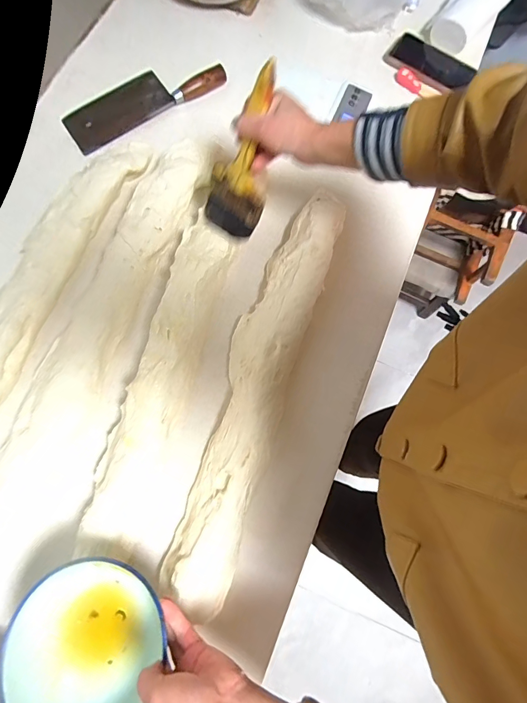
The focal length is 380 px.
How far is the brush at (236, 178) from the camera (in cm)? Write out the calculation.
Edge pixels: (270, 58), (230, 235)
True span across the line of sight ≈ 24.1 cm
Span in pixels = √((270 - 230)² + (235 - 58)²) = 181 px
Depth = focal length · true span / span in pixels = 380 · 24.1 / 181 = 50.6 cm
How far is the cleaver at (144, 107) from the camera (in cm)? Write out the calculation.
Edge pixels: (72, 139), (220, 64)
True span across the line of sight ≈ 30.1 cm
Span in pixels = √((220 - 72)² + (139 - 64)²) = 166 px
Depth = focal length · true span / span in pixels = 380 · 30.1 / 166 = 68.9 cm
